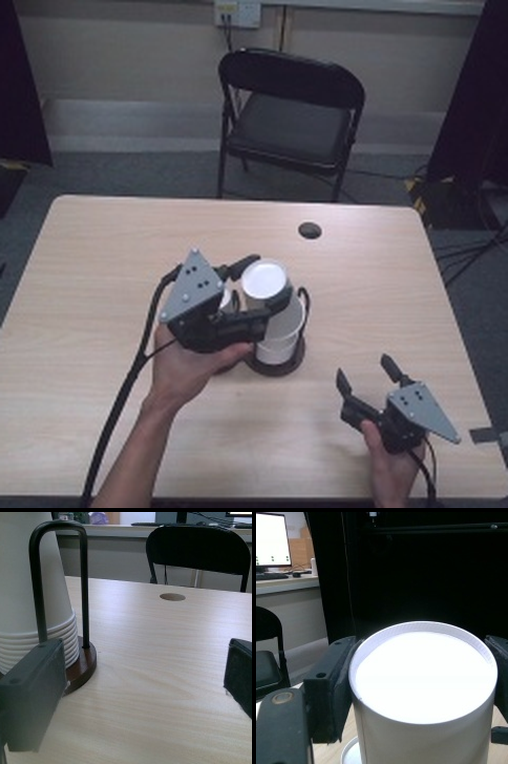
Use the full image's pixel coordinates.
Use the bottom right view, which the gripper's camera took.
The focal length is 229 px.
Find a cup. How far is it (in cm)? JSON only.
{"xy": [423, 721], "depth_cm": 6.8}
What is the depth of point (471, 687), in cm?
7.8
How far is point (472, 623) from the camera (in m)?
1.134
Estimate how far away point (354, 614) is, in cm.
156.1
